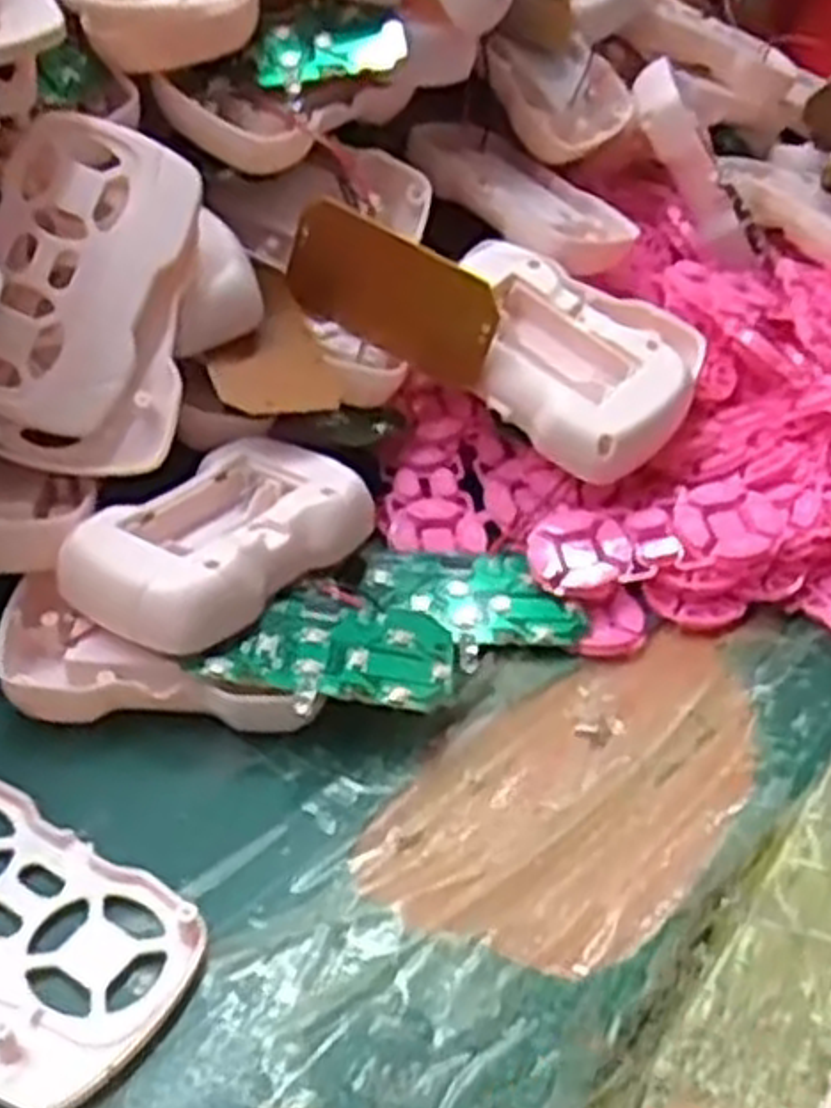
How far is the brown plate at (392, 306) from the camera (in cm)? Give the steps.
Opposite edges: (292, 244), (490, 345)
Physical size: about 7.0 cm
Size in the image = sqrt((490 - 292)^2 + (345 - 244)^2) = 222 px
Focal length: about 1190 px
Distance = focal length * physical size / size in the image = 1190 * 7.0 / 222 = 37.5 cm
